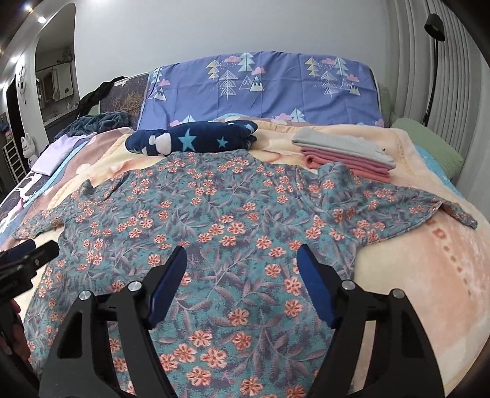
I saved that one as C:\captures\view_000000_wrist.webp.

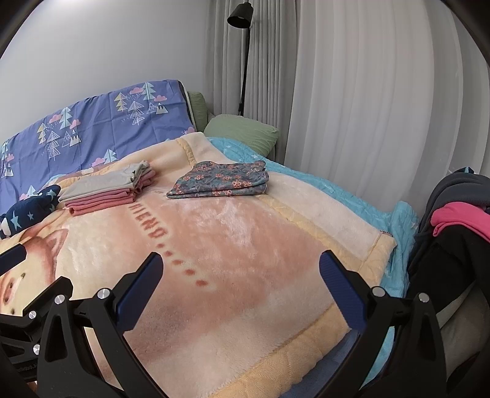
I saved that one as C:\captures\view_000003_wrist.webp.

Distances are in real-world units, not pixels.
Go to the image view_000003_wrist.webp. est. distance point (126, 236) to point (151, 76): 1362 mm
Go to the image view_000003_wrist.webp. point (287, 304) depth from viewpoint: 188 mm
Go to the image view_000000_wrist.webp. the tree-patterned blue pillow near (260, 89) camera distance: 904 mm
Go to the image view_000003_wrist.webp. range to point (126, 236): 267 mm
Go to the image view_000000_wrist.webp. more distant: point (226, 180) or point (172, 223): point (226, 180)
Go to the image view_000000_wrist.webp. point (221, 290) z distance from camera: 169 mm
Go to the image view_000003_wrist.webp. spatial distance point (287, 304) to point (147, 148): 691 mm
